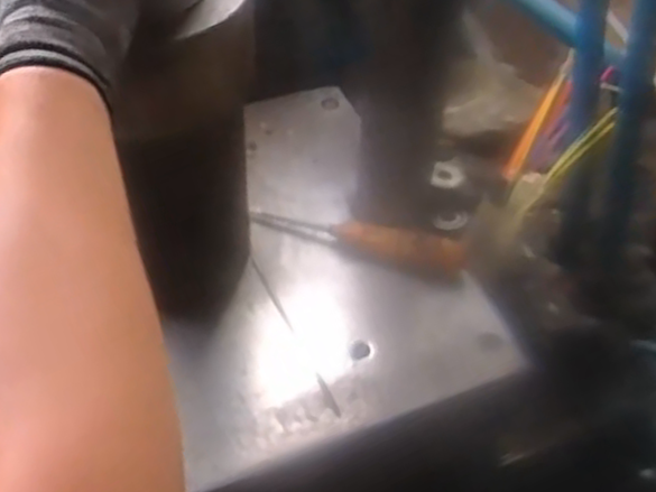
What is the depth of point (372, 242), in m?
0.664
